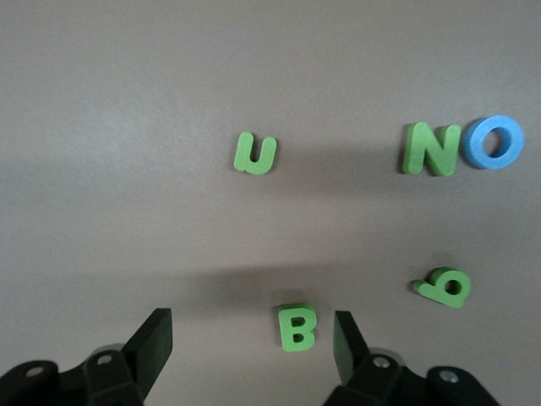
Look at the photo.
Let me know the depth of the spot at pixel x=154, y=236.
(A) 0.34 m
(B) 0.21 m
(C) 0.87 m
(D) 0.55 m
B
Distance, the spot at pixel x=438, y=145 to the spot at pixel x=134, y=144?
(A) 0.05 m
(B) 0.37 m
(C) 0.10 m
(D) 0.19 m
D
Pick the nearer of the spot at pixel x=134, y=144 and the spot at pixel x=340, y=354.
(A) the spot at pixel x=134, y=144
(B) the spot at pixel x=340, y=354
B
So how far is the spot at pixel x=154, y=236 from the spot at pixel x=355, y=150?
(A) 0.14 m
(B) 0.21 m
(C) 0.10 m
A
